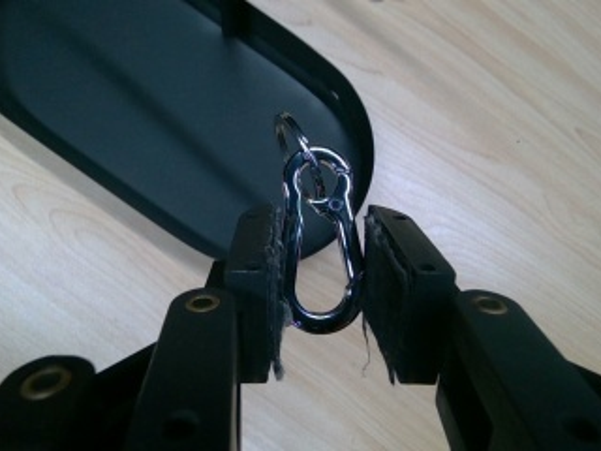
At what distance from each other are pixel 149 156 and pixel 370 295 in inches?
9.03

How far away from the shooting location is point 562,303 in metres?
0.317

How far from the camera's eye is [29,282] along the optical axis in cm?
26.4

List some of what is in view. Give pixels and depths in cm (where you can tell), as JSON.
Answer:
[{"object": "key ring", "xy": [295, 132]}, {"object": "silver carabiner", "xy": [318, 250], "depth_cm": 28.8}, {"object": "tray", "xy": [12, 104], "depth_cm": 27.2}]

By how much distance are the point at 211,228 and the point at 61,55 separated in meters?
0.161

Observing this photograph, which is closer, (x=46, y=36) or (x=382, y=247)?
(x=382, y=247)

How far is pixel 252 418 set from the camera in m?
0.276

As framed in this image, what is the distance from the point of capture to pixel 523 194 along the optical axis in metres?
0.320

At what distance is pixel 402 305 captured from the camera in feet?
0.257

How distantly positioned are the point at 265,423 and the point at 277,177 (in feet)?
0.558

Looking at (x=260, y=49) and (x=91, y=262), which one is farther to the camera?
(x=260, y=49)

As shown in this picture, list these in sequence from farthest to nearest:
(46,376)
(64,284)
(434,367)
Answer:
1. (64,284)
2. (434,367)
3. (46,376)

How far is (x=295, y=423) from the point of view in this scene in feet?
0.918

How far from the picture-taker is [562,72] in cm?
33.4

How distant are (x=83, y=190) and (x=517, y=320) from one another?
279mm

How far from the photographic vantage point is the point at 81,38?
281mm

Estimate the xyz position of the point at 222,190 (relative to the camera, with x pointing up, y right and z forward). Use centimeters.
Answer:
(2.4, -5.5, 28.6)

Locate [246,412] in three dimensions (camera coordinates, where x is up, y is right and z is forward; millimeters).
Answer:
(-127, -37, 276)
